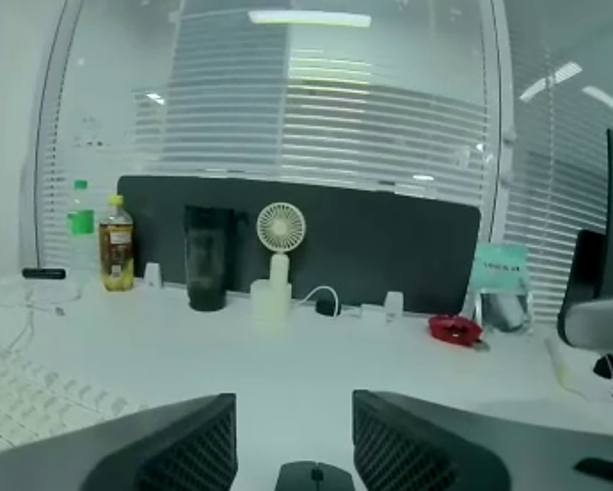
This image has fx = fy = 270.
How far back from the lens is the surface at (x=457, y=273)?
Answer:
52.1 cm.
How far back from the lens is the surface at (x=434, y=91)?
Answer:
55.6 cm.
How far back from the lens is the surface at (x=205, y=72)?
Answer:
58.0 cm.
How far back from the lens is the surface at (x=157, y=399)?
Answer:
23.4 cm.
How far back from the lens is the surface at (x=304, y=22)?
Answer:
55.9 cm.
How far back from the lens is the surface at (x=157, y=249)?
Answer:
54.9 cm.
